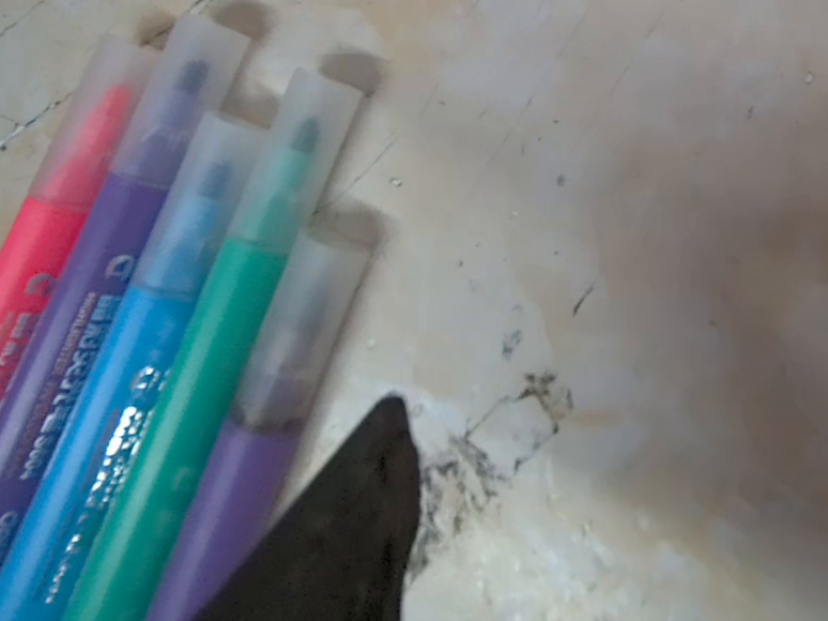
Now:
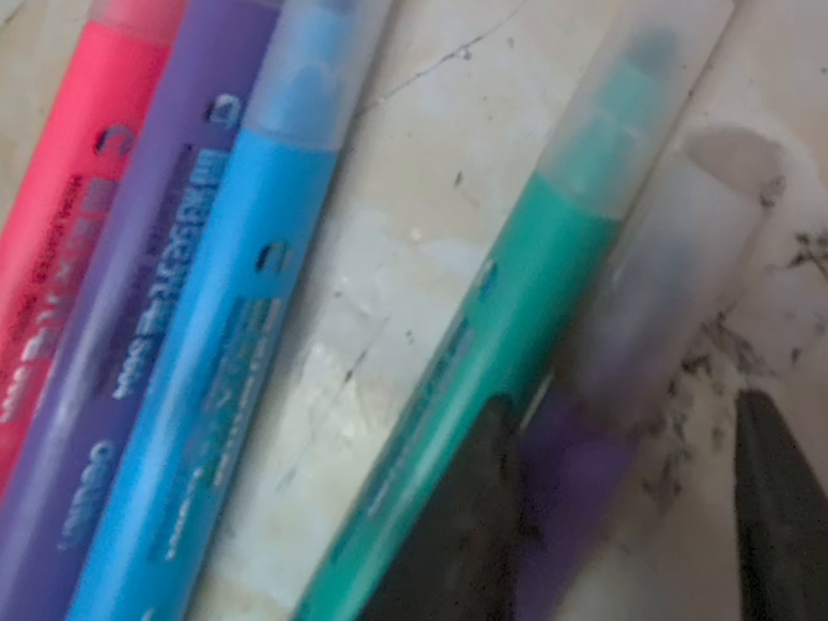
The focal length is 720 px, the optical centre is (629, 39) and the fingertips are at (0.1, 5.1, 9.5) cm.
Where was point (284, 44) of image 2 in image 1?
[168, 220]
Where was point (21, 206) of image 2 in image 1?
out of view
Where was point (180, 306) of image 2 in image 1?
[75, 411]
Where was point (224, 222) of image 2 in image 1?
[113, 350]
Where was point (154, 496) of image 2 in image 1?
[42, 554]
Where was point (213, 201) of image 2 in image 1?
[106, 333]
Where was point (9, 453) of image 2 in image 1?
out of view
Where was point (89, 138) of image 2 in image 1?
[22, 283]
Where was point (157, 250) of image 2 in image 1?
[63, 368]
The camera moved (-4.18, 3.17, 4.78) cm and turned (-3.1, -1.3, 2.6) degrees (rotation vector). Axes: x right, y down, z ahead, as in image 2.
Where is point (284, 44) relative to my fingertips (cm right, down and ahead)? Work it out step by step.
Match in image 1: (168, 220)
Lens distortion: small, but non-square pixels can throw off triangulation
Estimated depth: about 11.3 cm
Right of the camera = (x - centre x) * depth / focal length = (284 - 629) * 11.3 / 720 = -5.4 cm
Down from the camera = (y - centre y) * depth / focal length = (44 - 39) * 11.3 / 720 = 0.1 cm
From the fingertips = (right, down, depth) - fingertips = (-5.4, 0.1, 11.3) - (0.1, 5.1, 9.5) = (-5.5, -5.0, 1.8) cm
If I closed now, would that point be between the fingertips? no
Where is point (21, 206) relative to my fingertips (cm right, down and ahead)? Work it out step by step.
Match in image 1: out of view, so can't triangulate
Estimated depth: about 11.3 cm
Right of the camera = (x - centre x) * depth / focal length = (21 - 629) * 11.3 / 720 = -9.5 cm
Down from the camera = (y - centre y) * depth / focal length = (206 - 39) * 11.3 / 720 = 2.6 cm
From the fingertips = (right, down, depth) - fingertips = (-9.5, 2.6, 11.3) - (0.1, 5.1, 9.5) = (-9.6, -2.5, 1.8) cm
If I closed now, would that point be between the fingertips? no
